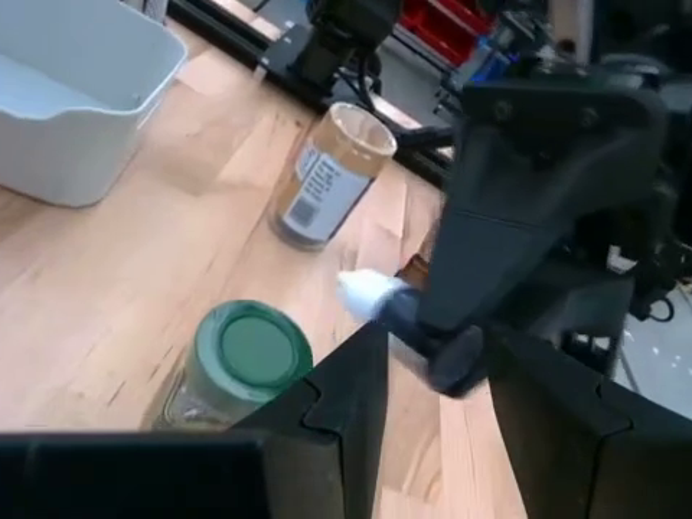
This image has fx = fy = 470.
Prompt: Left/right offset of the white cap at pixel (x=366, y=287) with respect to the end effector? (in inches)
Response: 0.7 inches to the left

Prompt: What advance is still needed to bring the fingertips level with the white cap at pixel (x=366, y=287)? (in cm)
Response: Approximately 2.2 centimetres

